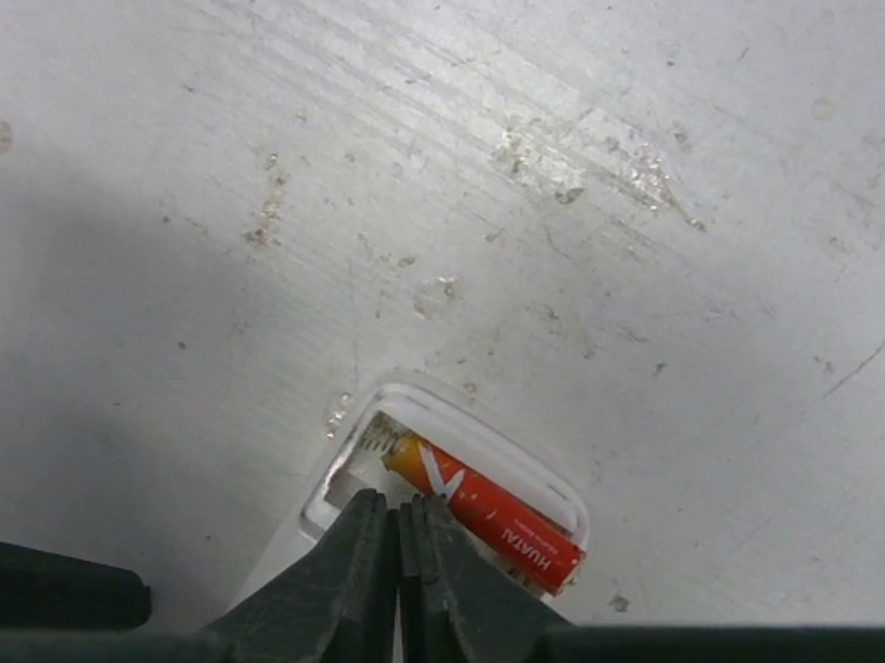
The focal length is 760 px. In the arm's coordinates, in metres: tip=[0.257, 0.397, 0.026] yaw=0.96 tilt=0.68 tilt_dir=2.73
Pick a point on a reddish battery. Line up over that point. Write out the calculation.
Reddish battery: pixel (513, 528)
Going straight down, the gripper lands at: (398, 506)
Error right in the picture ≈ 0.023 m
Error up in the picture ≈ -0.003 m
Picture right, in the arm's axes = (cos(yaw), sin(yaw)) = (cos(0.96), sin(0.96)) = (0.574, 0.819)
Picture up, in the arm's axes = (-sin(yaw), cos(yaw)) = (-0.819, 0.574)
Move = error right × picture right + error up × picture up = 0.023 × (0.574, 0.819) + (-0.003) × (-0.819, 0.574) = (0.016, 0.017) m
Target = tip + move = (0.257, 0.397) + (0.016, 0.017) = (0.273, 0.414) m
Distance to move = √(0.016² + 0.017²) = 0.023 m
Lined up already (within 0.02 m)? 0.023 ≥ 0.02, so no
